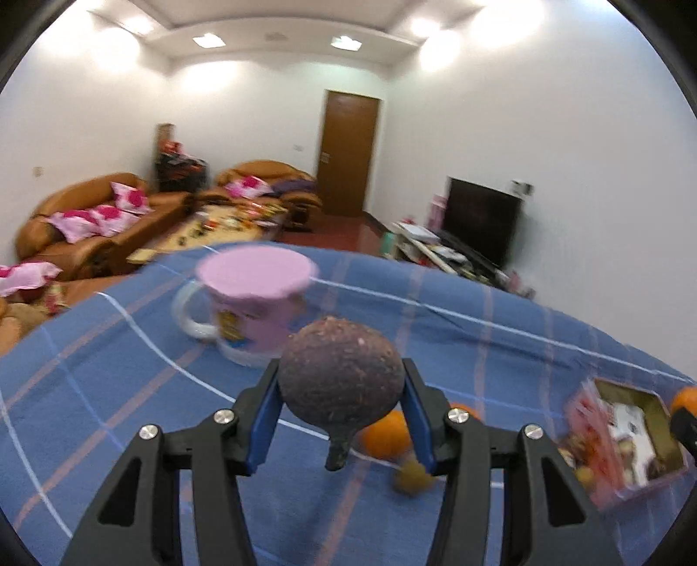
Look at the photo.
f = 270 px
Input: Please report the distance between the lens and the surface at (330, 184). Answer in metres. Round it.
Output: 3.95m or so.
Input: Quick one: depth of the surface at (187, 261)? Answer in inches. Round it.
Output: 13in from the camera.
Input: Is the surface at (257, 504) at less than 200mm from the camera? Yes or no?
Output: Yes.
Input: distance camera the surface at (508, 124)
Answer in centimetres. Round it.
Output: I'd estimate 129cm.
